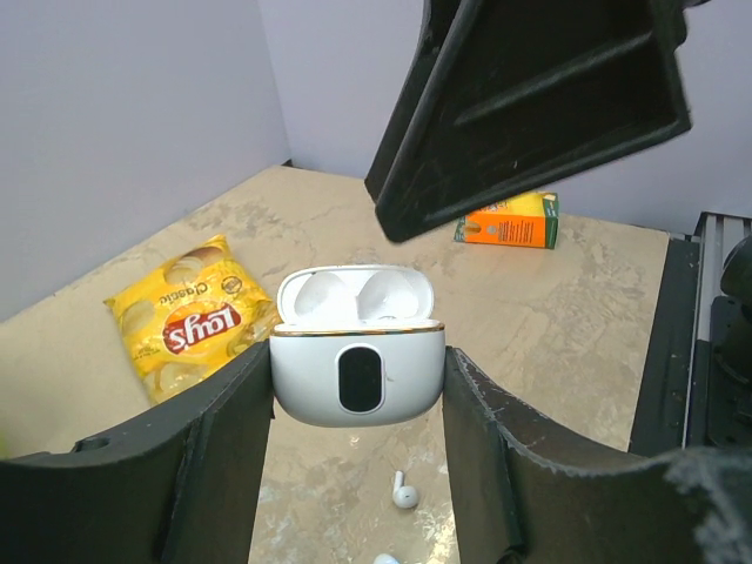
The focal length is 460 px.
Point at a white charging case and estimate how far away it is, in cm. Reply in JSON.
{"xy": [356, 346], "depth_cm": 12.9}
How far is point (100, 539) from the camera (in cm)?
5.6
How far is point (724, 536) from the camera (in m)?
0.032
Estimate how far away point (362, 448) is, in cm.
38.6
